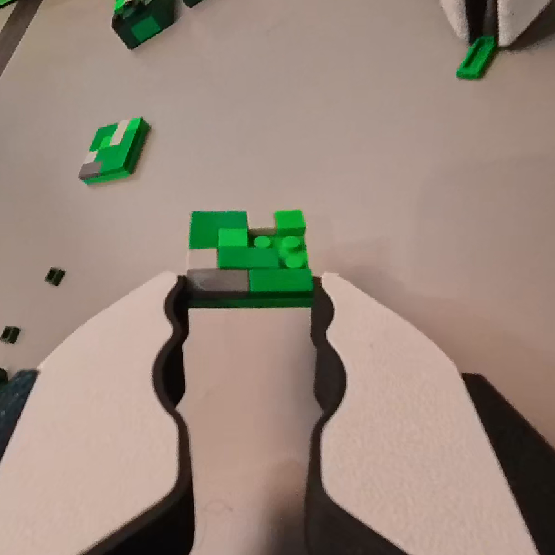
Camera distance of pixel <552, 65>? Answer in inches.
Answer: 6.9 inches.
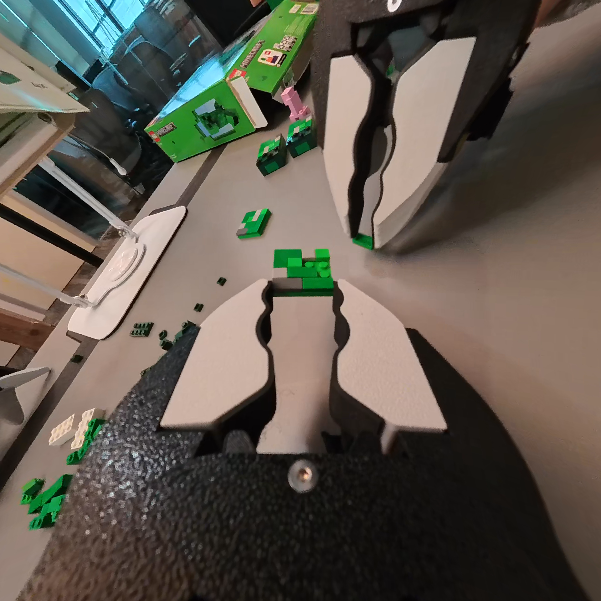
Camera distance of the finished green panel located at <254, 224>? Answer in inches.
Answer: 10.4 inches.
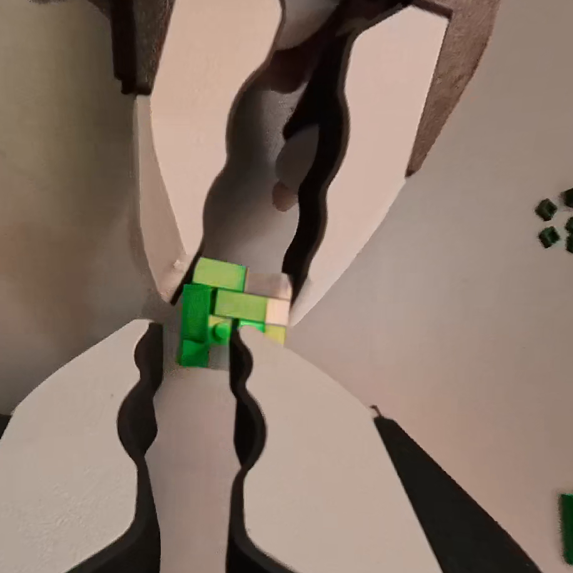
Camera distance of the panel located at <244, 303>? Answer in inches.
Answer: 6.0 inches.
